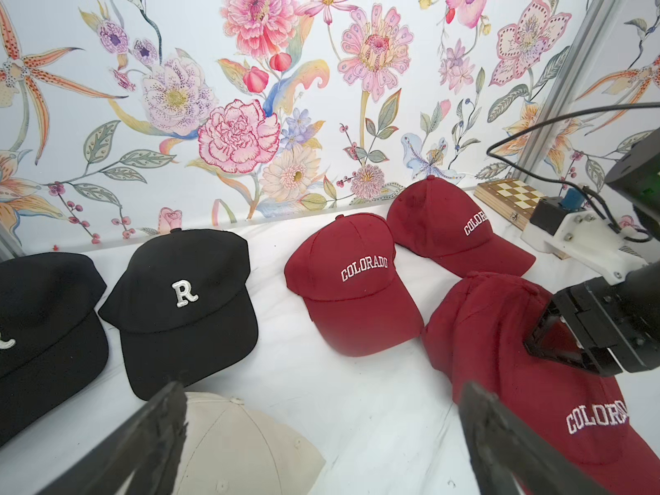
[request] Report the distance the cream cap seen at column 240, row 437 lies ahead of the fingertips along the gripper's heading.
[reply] 0.071 m in the pointing direction.
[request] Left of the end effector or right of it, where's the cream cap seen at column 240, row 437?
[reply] Left, that's it.
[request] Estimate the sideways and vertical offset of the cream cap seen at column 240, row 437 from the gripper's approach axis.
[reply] Move the gripper 0.068 m left and 0.146 m down.
